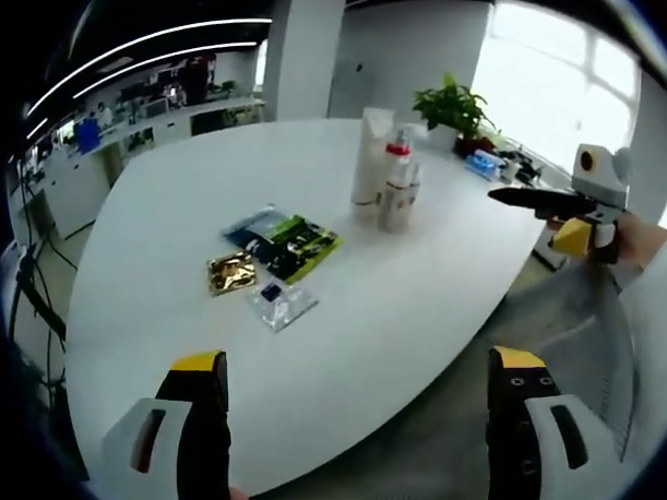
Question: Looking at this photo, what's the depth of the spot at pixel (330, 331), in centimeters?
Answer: Maybe 23.2cm.

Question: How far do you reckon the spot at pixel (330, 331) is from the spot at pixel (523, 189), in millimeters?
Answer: 288mm

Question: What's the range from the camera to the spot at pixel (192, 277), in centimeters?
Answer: About 26.3cm from the camera.

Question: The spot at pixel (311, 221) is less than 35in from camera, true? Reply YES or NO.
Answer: YES

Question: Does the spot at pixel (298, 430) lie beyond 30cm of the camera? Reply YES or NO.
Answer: NO

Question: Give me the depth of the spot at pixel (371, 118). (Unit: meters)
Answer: Close to 0.275m.

